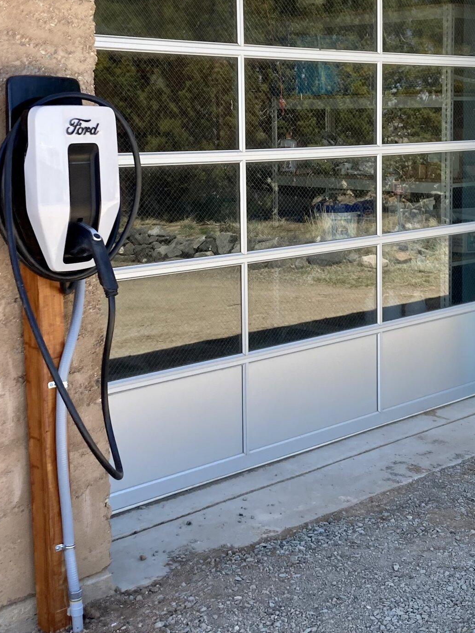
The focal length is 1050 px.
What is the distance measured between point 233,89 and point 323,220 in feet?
3.13

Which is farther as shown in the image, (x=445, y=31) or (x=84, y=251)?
(x=445, y=31)

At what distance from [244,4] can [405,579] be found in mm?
2745

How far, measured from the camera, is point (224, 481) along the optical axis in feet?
17.2

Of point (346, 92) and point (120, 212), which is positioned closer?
point (120, 212)

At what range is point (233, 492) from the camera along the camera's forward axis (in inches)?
200

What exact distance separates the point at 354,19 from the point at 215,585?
313cm

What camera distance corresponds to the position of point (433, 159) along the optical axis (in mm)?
6248

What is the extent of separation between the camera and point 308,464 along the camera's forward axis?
17.9 ft

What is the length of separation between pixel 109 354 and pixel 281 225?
170 cm

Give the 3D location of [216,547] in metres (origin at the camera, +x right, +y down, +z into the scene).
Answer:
(-0.08, 0.96, 4.46)

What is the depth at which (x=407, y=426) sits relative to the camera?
6063 millimetres

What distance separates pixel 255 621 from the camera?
12.5 feet

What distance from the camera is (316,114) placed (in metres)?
5.46

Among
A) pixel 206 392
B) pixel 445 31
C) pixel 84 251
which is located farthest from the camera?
pixel 445 31

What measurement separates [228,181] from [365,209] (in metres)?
1.12

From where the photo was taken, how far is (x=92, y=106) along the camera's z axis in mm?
3375

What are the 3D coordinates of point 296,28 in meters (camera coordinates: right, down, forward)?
(0.30, -1.47, 5.28)

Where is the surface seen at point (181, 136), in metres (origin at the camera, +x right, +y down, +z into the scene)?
(-0.25, -0.83, 4.80)

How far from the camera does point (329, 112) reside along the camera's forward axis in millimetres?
5530

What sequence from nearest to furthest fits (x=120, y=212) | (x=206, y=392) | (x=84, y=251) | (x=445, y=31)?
(x=84, y=251) → (x=120, y=212) → (x=206, y=392) → (x=445, y=31)

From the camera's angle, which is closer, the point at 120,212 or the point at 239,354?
the point at 120,212

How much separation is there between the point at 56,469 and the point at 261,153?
7.10 ft
